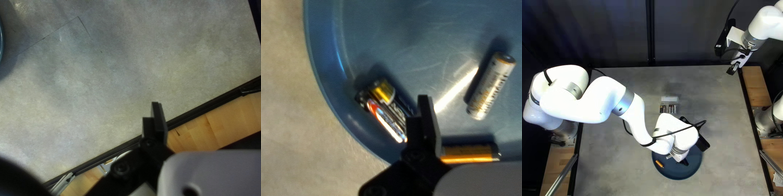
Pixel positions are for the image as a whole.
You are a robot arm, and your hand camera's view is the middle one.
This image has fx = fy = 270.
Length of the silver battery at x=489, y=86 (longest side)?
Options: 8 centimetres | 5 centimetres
5 centimetres
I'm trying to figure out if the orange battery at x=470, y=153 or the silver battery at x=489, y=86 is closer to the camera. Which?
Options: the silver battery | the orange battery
the silver battery
